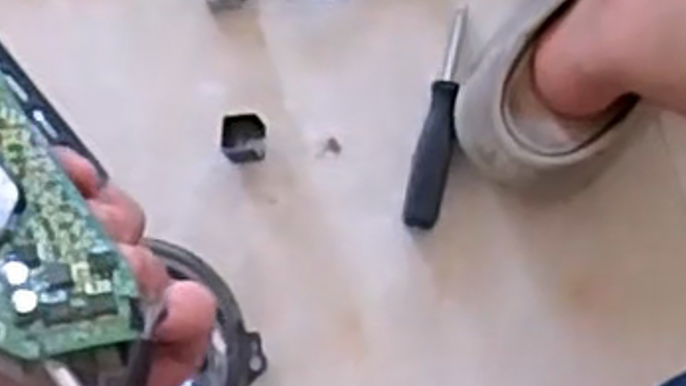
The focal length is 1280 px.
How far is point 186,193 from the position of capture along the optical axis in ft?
2.738

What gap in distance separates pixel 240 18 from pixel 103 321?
537mm

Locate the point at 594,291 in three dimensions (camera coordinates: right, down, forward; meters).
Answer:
(0.166, 0.065, 0.845)

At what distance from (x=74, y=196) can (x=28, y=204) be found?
0.042 ft

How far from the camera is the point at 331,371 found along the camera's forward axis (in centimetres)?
82.5

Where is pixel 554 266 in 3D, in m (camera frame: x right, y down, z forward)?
(0.141, 0.049, 0.848)

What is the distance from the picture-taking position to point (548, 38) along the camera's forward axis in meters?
0.806

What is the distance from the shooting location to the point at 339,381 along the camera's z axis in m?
0.826

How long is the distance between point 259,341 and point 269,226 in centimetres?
7.9

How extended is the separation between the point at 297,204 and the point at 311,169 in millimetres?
25

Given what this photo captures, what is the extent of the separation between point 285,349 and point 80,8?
0.255m

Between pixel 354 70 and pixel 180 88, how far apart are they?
11.4 centimetres

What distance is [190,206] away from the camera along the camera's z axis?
835 millimetres

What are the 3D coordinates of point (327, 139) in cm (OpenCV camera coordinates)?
(-1.0, -3.5, 83.7)

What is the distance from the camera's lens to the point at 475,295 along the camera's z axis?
836 millimetres

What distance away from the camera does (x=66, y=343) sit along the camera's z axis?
323mm

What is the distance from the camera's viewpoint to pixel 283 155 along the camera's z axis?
0.836m

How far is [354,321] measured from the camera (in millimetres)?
827
